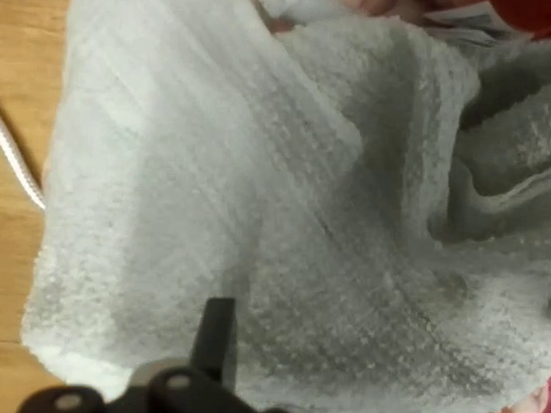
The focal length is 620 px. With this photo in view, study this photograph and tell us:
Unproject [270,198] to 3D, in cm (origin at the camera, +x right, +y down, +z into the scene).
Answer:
(-0.1, -0.2, 17.0)

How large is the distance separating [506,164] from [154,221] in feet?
0.324

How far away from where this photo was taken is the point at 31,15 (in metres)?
0.249

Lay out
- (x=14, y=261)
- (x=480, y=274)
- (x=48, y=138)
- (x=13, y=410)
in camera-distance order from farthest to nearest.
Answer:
1. (x=13, y=410)
2. (x=14, y=261)
3. (x=48, y=138)
4. (x=480, y=274)

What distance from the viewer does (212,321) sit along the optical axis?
0.458 ft

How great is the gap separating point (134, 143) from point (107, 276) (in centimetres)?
3.7

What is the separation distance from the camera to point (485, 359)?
164 millimetres

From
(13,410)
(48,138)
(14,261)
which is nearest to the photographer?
(48,138)

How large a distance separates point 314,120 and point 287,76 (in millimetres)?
14

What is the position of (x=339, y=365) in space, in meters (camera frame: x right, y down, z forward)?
(0.017, 0.043, 0.165)

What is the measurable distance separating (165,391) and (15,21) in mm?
194

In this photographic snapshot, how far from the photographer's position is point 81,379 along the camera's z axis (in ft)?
0.566

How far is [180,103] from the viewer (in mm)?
171

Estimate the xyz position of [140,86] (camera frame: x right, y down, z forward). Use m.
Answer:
(-0.037, -0.033, 0.173)

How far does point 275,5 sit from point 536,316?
0.146 meters

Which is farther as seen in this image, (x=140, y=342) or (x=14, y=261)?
(x=14, y=261)

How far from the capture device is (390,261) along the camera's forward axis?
0.167 meters

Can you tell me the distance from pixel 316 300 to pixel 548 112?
0.080 m

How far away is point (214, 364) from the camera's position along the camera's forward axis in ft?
0.406

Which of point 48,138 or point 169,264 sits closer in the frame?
point 169,264

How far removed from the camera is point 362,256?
0.168 meters

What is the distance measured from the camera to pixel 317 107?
0.169m

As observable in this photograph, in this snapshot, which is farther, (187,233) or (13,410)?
(13,410)
